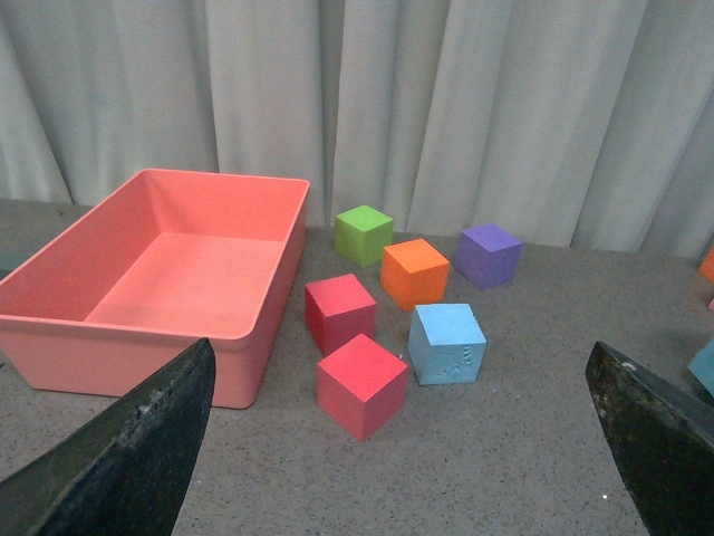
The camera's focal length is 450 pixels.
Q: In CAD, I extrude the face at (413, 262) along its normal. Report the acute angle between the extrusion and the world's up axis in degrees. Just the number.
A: 3
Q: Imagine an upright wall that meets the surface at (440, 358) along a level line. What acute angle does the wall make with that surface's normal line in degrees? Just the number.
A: 88
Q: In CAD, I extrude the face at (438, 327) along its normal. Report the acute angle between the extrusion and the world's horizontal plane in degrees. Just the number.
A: 89
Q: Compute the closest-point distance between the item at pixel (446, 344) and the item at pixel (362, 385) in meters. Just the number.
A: 0.036
